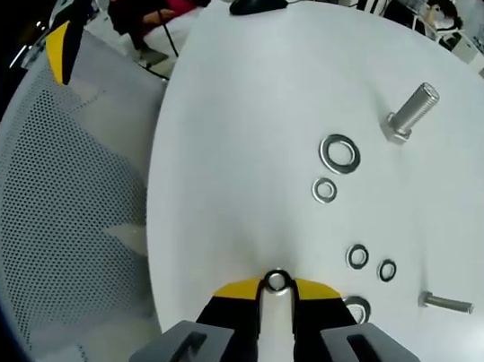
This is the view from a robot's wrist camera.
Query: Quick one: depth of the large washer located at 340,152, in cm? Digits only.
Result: 14.1
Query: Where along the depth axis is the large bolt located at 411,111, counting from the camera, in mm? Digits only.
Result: 109
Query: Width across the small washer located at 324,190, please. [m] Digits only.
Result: 0.018
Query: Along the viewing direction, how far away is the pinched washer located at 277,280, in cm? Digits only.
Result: 11.8
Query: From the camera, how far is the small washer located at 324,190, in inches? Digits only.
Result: 5.3
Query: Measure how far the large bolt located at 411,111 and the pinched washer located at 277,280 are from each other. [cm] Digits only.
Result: 16.6
